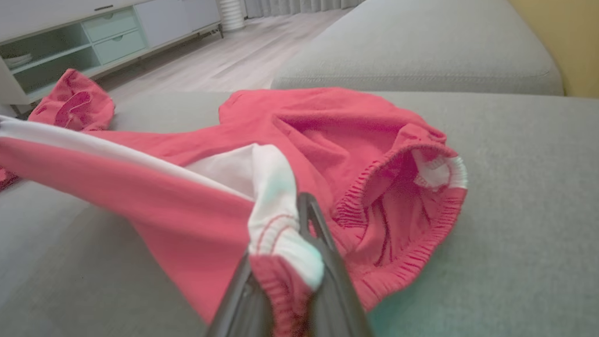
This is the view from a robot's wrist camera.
Question: Which one is closer to the lens, the elastic waistband @ (289, 250) or the garment @ (324, 127), in this image?
Answer: the elastic waistband

Question: Which one is closer to the lens, the surface at (519, 143) or the surface at (223, 7), in this image?
Answer: the surface at (519, 143)

Question: Which one is closer to the lens, the surface at (100, 265) or the surface at (206, 104), in this image?
Answer: the surface at (100, 265)

